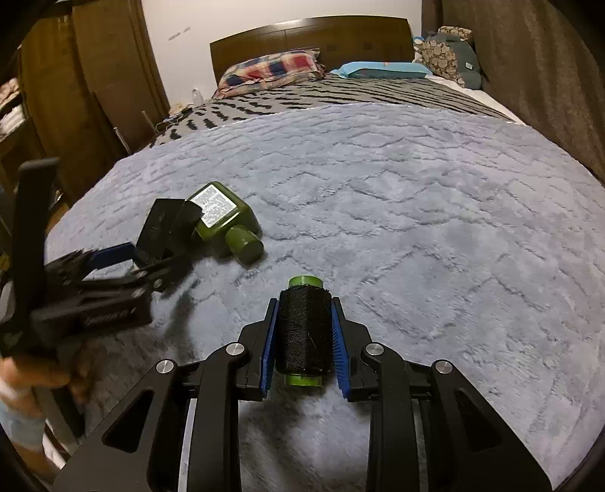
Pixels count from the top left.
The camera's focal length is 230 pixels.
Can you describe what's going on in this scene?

Two dark gripper jaws with blue pads are holding a spool of black thread over a bed covered with a grey textured blanket. On the left, a hand works a second black gripper beside a green container with a white label. Pillows, a wooden headboard and a brown curtain are in the background.

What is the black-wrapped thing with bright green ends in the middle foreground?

A spool of black thread

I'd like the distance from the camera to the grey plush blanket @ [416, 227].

167 mm

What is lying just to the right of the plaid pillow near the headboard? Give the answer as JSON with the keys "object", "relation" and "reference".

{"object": "light blue pillow", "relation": "next to", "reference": "plaid pillow"}

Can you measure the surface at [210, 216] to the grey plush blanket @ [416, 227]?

168 mm

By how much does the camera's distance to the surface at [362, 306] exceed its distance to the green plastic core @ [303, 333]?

33 mm

